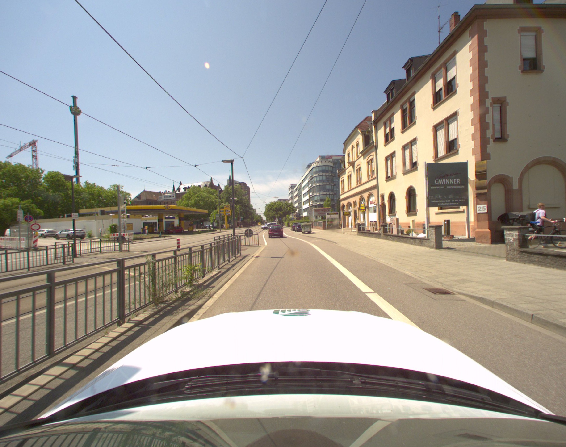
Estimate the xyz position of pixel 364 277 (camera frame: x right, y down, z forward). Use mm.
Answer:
(2241, 1450, 6213)

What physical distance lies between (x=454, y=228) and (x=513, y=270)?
28.1 feet

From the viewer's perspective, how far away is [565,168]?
11.1 meters

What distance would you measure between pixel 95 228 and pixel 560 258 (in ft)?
156

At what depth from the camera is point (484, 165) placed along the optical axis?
10879 millimetres

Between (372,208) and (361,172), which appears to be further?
(361,172)

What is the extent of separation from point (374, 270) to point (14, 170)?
86291 mm

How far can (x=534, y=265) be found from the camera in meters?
5.98

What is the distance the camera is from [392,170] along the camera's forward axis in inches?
802

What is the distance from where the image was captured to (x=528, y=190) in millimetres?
11274

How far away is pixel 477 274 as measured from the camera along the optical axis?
223 inches

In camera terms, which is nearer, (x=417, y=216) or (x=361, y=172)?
(x=417, y=216)

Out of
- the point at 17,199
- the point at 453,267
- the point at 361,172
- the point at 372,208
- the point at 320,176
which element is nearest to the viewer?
the point at 453,267

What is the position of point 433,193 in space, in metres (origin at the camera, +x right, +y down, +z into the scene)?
(7.63, -1.52, 11.39)

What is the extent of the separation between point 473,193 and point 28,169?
89.4 meters

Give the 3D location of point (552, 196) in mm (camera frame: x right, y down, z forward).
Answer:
(13687, -1370, 11263)

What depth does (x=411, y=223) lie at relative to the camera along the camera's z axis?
15.1 m

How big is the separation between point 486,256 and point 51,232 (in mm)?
58373

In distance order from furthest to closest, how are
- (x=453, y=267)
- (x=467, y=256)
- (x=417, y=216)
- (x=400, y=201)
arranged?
1. (x=400, y=201)
2. (x=417, y=216)
3. (x=467, y=256)
4. (x=453, y=267)

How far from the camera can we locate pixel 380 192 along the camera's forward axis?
2276cm

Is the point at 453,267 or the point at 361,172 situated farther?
the point at 361,172

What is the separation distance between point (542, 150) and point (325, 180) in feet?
208

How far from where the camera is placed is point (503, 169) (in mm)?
11103
